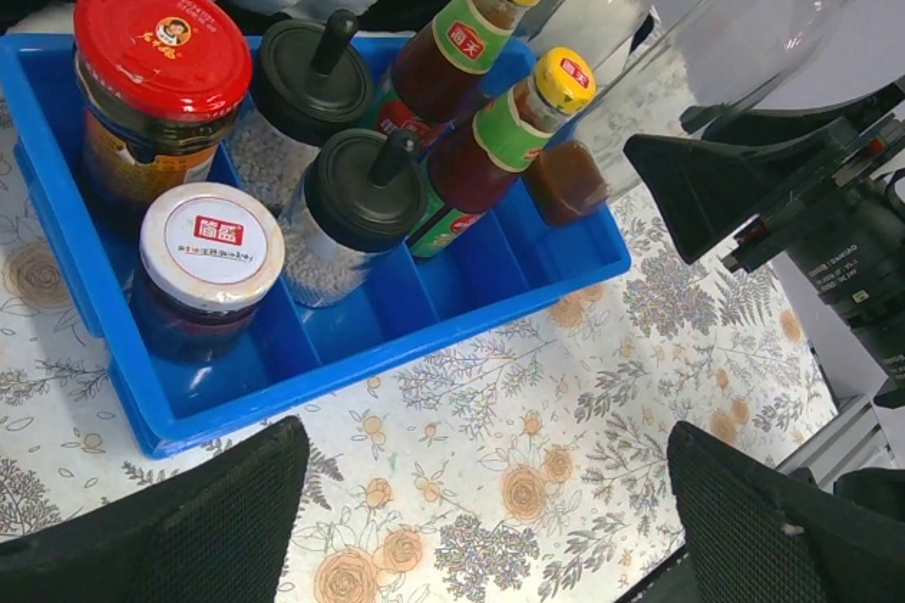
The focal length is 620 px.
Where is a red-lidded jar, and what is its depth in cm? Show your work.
Position in the image: (162, 50)
Endpoints: (85, 118), (234, 118)
Span in pixels = 234 − 85 = 149 px
Real span ≈ 6.4 cm
Distance = focal length × real span ÷ span in pixels = 620 × 6.4 ÷ 149 = 26.6 cm
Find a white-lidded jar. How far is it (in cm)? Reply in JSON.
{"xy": [210, 269], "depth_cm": 27.5}
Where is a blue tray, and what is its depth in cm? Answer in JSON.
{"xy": [514, 264], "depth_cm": 43.4}
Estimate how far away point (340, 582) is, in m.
0.366
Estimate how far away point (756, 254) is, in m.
0.324
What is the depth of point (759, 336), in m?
0.704
